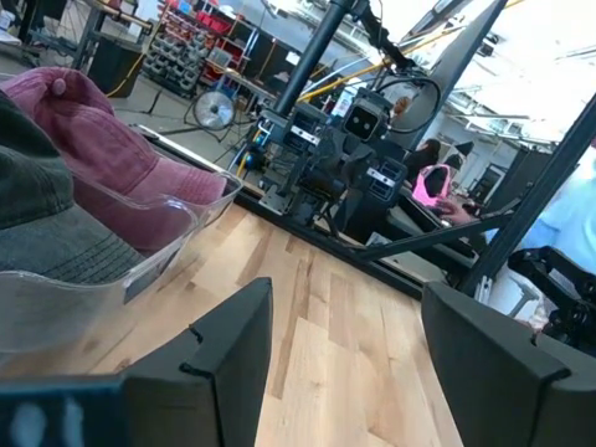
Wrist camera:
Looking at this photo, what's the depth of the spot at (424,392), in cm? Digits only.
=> 39.9
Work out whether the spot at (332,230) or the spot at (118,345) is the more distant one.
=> spot at (332,230)
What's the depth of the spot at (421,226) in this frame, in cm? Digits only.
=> 74.0
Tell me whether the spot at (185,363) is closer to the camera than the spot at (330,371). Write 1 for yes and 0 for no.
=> 1
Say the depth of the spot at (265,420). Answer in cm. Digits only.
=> 28.4
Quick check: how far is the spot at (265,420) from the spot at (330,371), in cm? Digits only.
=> 9.5
